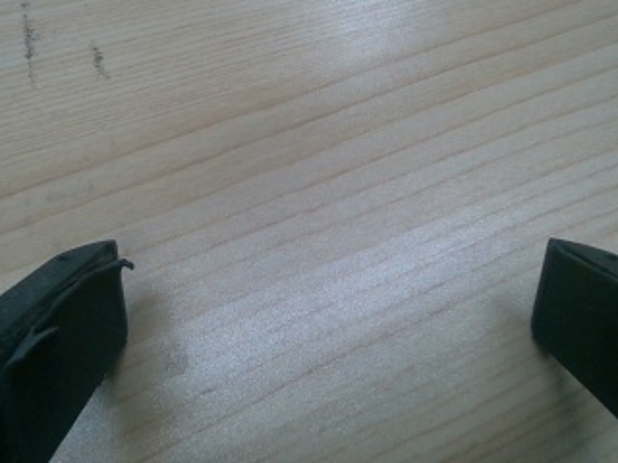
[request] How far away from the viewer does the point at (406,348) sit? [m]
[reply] 0.098 m.
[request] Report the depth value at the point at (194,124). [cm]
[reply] 12.3 cm.
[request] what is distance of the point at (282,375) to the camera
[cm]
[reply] 9.3 cm.
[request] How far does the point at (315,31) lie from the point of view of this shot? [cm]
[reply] 14.2 cm.
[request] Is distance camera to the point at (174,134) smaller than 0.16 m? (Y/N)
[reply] Y.
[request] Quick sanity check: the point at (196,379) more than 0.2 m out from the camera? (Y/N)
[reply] N.
